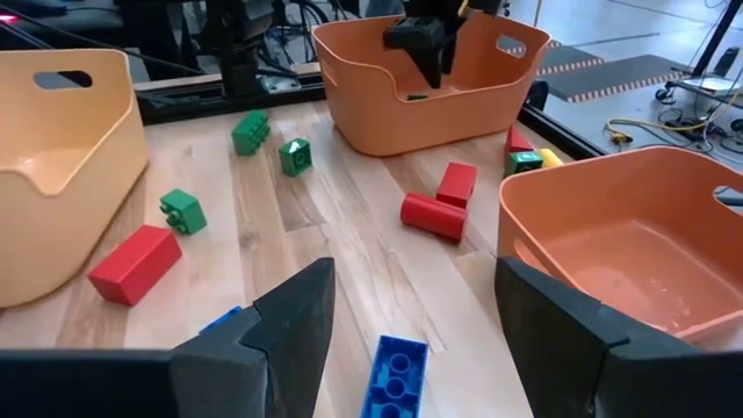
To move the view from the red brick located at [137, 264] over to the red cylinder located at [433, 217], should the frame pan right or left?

Right

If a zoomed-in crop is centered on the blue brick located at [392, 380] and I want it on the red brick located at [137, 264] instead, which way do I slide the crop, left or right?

Left

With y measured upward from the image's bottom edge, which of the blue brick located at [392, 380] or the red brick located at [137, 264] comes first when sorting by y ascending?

The blue brick

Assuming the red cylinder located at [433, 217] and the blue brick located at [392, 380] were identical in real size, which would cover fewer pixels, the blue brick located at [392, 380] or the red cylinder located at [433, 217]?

The red cylinder

